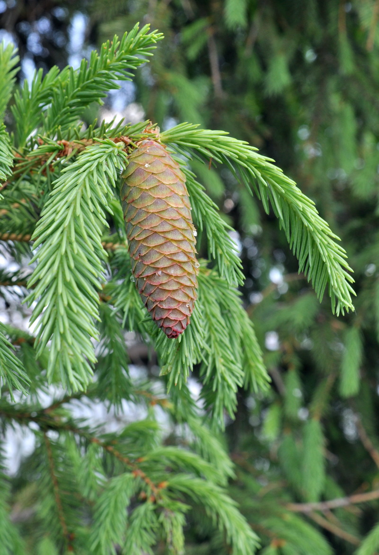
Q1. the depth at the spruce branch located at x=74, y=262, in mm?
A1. The depth is 342mm.

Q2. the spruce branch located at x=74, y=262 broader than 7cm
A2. No.

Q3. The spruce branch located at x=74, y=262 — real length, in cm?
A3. It measures roughly 12.0cm.

